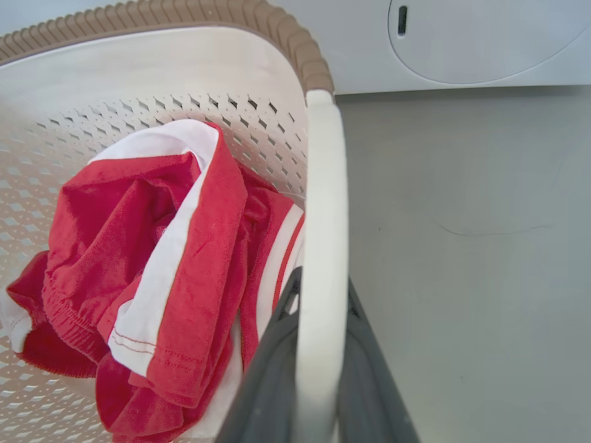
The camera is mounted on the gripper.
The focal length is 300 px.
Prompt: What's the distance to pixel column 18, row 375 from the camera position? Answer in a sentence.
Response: Along the camera's viewing axis, pixel column 18, row 375 is 19.3 cm out.

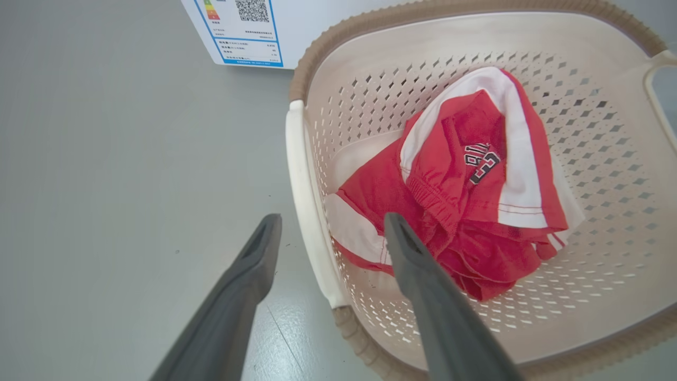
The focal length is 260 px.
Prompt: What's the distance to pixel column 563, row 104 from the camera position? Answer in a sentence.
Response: Along the camera's viewing axis, pixel column 563, row 104 is 25.2 cm out.

